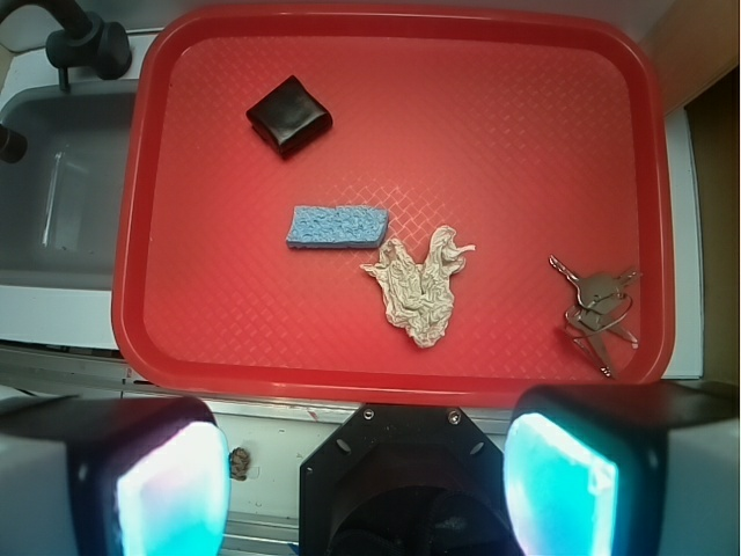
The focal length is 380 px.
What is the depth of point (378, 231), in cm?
26.9
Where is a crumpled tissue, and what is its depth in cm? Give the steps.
Pixel: (422, 291)
Edge pixels: (387, 319), (455, 236)
Size in pixels = sqrt((455 - 387)^2 + (319 - 236)^2) = 107 px
Physical size: about 7.3 cm
Depth = focal length * physical size / size in pixels = 380 * 7.3 / 107 = 25.9 cm
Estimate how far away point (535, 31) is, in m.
0.292
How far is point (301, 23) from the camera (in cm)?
30.3
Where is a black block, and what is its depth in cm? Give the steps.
Pixel: (287, 114)
Edge pixels: (264, 140), (314, 98)
Size in pixels = sqrt((314 - 264)^2 + (140 - 98)^2) = 65 px
Physical size: about 4.9 cm
Depth = focal length * physical size / size in pixels = 380 * 4.9 / 65 = 28.6 cm
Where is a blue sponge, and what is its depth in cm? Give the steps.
Pixel: (337, 225)
Edge pixels: (291, 226), (387, 227)
Size in pixels = sqrt((387 - 291)^2 + (227 - 226)^2) = 96 px
Physical size: about 6.9 cm
Depth = focal length * physical size / size in pixels = 380 * 6.9 / 96 = 27.3 cm
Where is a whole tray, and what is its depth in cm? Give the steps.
Pixel: (175, 359)
Edge pixels: (124, 194), (669, 214)
Size in pixels = sqrt((669 - 124)^2 + (214 - 194)^2) = 545 px
Physical size: about 41.1 cm
Depth = focal length * physical size / size in pixels = 380 * 41.1 / 545 = 28.7 cm
